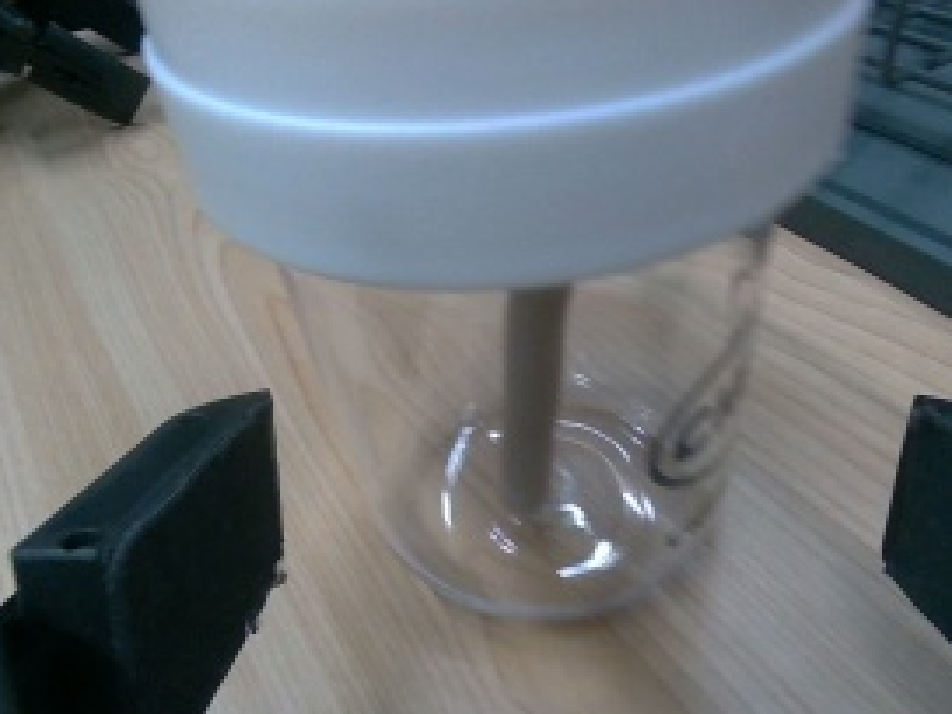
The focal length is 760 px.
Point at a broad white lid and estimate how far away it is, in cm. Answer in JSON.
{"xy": [453, 134], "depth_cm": 7.4}
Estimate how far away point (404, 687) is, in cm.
13.6
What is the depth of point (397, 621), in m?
0.145
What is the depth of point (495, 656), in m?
0.138
